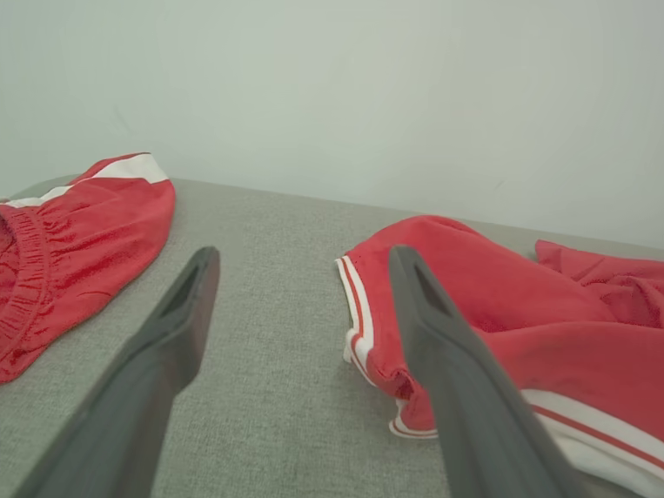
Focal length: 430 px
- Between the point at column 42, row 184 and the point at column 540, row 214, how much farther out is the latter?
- 19.3 centimetres
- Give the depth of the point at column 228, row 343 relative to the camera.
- 26.4 centimetres
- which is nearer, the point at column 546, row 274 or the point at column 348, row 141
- the point at column 546, row 274
